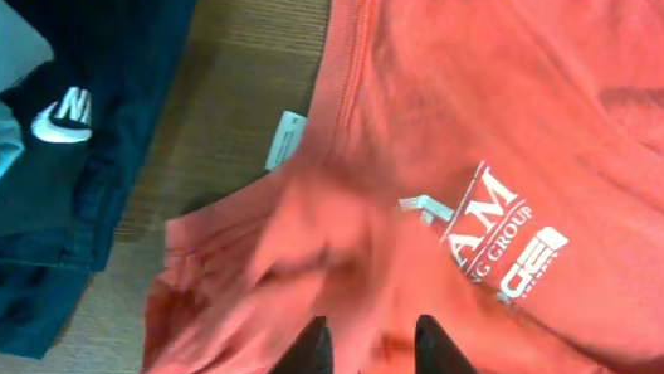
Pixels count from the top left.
Which sideways direction, as seen in the image, moves the gripper away from the logo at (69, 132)?

right

Determine whether a 2 inches forward translation of the gripper moves the fingertips beyond the point level with the grey garment at (11, 48).

no

Left or right: in which direction does the grey garment at (11, 48) need to move to be horizontally centred, with the camera kept still?

right

From the camera's view, does the dark garment at (78, 1) sit left or right of the gripper?

left

Would going 8.6 inches forward take the gripper's fingertips beyond the logo?

yes

vertically in the picture, does the grey garment at (11, 48) go down or up to reach the logo?

down

